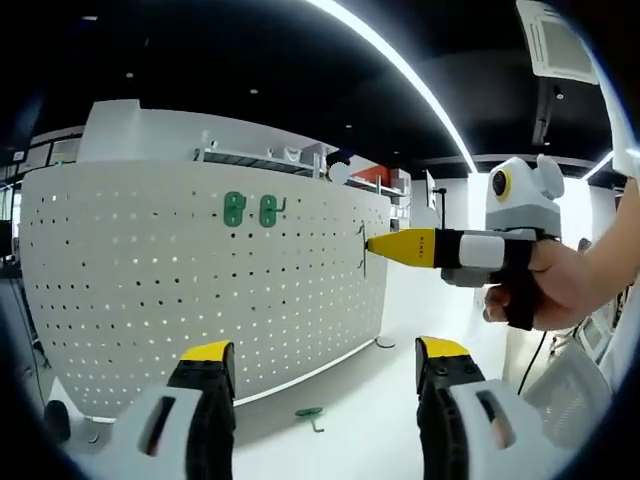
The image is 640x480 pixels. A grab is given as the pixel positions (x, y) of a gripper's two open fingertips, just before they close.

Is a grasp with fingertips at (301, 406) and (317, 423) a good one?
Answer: Yes

